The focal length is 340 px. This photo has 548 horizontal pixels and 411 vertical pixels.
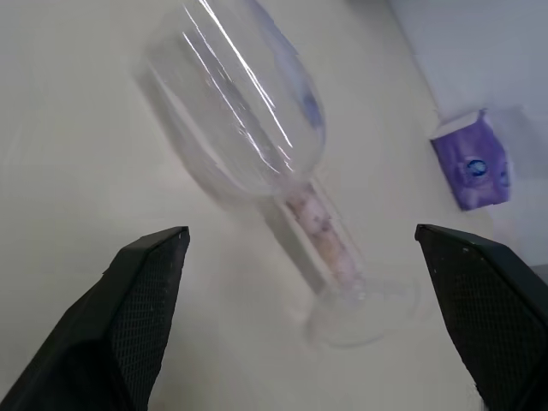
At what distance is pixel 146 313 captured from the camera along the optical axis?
0.071m

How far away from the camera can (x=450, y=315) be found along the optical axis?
8.3 centimetres

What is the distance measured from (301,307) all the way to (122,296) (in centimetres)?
15.1

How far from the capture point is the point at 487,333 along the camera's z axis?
7.0 cm

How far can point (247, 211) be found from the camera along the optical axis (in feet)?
0.624

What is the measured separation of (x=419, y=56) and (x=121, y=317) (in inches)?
23.36

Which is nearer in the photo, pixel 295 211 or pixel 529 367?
pixel 529 367

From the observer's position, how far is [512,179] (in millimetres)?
472

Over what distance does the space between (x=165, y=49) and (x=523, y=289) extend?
18.7 cm

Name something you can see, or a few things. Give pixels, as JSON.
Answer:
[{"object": "wine glass", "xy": [265, 171]}]

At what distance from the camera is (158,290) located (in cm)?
7.8

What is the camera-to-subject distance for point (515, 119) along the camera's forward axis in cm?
43.4

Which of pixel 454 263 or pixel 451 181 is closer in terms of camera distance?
pixel 454 263

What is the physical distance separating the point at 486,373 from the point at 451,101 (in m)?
0.555

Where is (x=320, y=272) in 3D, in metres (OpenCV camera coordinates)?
(0.033, 0.044, 0.218)

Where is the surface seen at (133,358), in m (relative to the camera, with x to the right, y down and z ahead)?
(-0.026, 0.029, 0.064)

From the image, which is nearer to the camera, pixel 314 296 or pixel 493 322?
pixel 493 322

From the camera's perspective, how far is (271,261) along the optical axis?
19.3 centimetres
